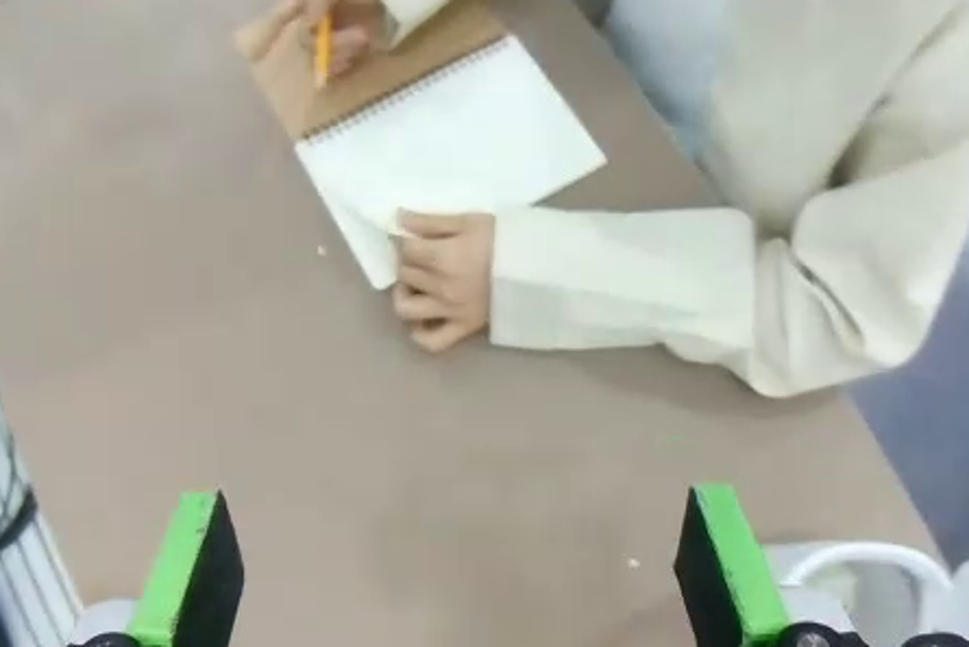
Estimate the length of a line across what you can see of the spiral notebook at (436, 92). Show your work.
True span: about 20.8 cm
Endpoints: (305, 166), (522, 44)
Apparent span = sqrt((522 - 305)^2 + (166 - 44)^2) = 249 px
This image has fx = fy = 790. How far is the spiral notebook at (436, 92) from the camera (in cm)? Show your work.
Depth = focal length * true span / apparent span = 790 * 20.8 / 249 = 66.0 cm
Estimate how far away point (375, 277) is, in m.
0.587
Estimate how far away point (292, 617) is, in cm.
52.0
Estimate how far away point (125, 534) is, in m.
0.526
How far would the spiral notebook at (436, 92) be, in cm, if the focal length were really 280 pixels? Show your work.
Depth = focal length * true span / apparent span = 280 * 20.8 / 249 = 23.4 cm
